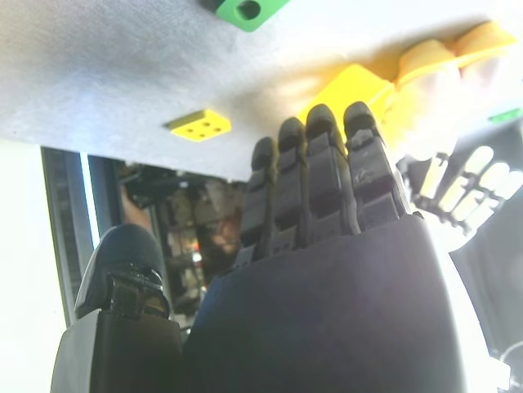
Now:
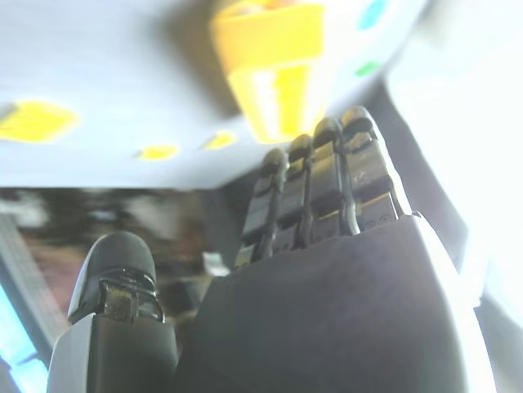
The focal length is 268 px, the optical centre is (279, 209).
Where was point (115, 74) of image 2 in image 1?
[285, 97]
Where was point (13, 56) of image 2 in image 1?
[223, 74]
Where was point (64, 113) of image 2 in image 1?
[228, 119]
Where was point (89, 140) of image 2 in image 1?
[231, 140]
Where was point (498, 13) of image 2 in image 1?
out of view
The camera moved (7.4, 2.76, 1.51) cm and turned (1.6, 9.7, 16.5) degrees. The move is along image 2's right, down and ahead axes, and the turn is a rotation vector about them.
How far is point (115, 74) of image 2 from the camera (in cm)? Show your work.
Match in image 1: (285, 97)
Lens distortion: small
With the camera's turn undone = (285, 97) rotated by (-1.6, -9.7, -16.5) degrees = (209, 113)
Parallax in x = 209 - 115 = 94 px
Pixels from centre = 209 - 279 = -70 px
Depth = (focal length × move right - pixels from centre × move ahead) / parallax = (268 × 7.4 - (-70) × 1.51) / 94 = (1983.2 - (-105.7)) / 94 = 2088.9 / 94 = 22.2 cm
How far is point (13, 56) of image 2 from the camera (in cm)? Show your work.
Match in image 1: (223, 74)
Lens distortion: too large to triangulate
Depth by eye ≈ 16.4 cm
